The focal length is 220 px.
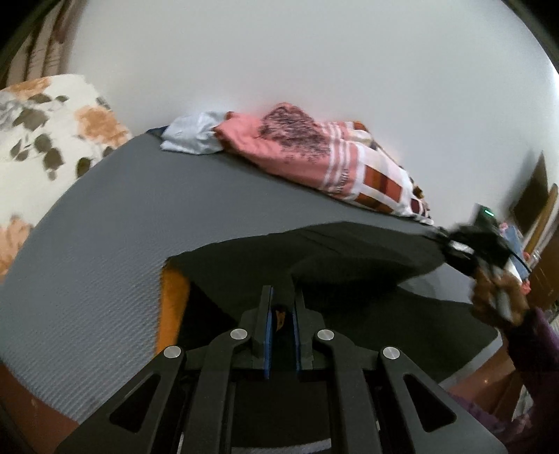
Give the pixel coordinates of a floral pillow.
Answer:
(45, 140)

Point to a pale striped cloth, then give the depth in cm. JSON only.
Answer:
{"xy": [190, 136], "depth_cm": 39.9}

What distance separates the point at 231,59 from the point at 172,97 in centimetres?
18.0

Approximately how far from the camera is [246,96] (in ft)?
1.537

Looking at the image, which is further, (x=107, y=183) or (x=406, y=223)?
(x=406, y=223)

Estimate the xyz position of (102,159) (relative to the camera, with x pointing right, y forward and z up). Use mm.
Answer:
(-341, 290, 144)

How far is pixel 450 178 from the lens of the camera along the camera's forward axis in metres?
0.721

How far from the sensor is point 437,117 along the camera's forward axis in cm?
53.9

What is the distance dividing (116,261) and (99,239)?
0.043 m

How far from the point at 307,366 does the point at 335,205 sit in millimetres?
450

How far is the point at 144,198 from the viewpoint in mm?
269

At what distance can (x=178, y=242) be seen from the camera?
0.242 meters

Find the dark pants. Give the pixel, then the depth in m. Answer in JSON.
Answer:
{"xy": [314, 251], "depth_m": 0.158}

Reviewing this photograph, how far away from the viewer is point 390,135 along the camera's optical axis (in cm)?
59.0

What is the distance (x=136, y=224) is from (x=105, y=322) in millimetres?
137

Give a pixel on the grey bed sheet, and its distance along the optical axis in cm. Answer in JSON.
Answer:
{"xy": [105, 227], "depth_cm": 20.5}

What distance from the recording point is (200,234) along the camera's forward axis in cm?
26.7

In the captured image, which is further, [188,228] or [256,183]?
[256,183]

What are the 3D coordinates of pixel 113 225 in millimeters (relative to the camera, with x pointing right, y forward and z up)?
(-211, 213, 12)

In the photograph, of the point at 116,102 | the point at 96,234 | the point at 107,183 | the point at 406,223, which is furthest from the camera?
the point at 406,223

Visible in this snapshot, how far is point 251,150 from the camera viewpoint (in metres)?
0.422
